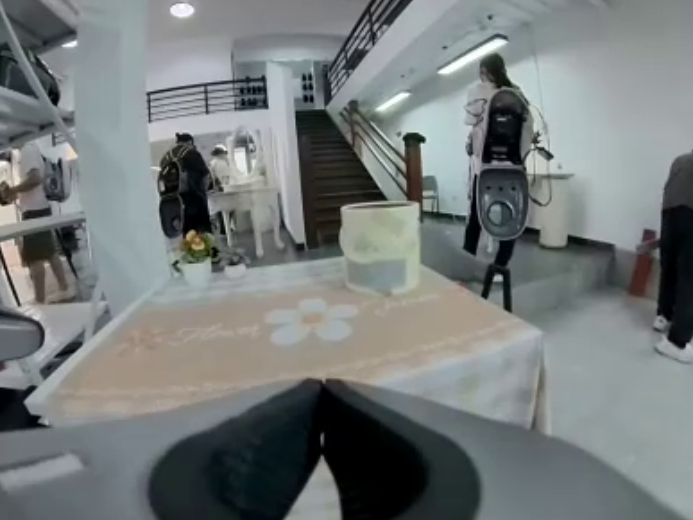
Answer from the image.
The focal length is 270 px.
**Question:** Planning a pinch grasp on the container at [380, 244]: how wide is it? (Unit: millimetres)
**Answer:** Probably around 167 millimetres.

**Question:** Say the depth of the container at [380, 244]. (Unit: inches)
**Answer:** 20.8 inches or so.

